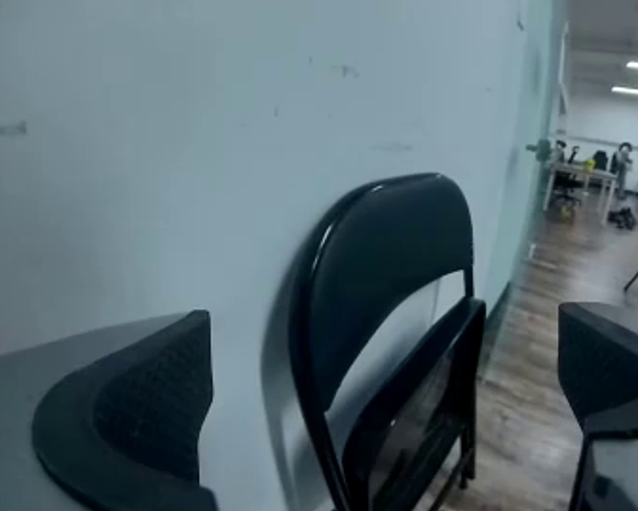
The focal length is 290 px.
[INFO] camera depth of point (449, 340): 0.416 metres
[INFO] depth at point (270, 156): 0.236 metres
[INFO] point (177, 295) distance from lens: 0.230 metres
[INFO] lens-to-point (477, 139) distance: 0.550 metres
[INFO] point (329, 61) depth from viewpoint: 0.231 metres
[INFO] point (177, 295) to point (449, 340) straight line: 0.368 metres
[INFO] range to point (498, 33): 0.464 metres
[INFO] d(point (498, 33), point (477, 139)): 0.292 metres
